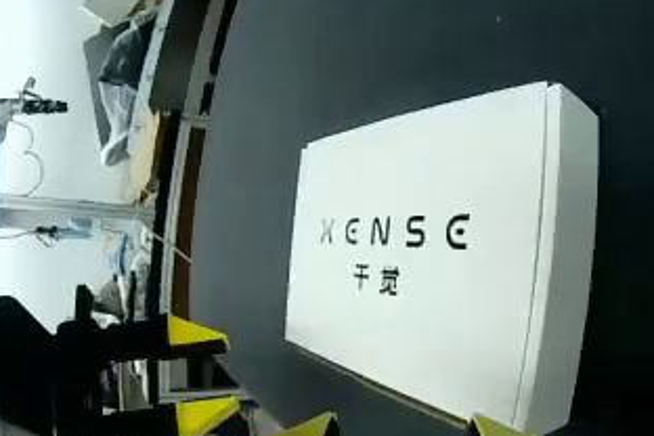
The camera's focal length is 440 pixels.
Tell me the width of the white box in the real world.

about 0.143 m

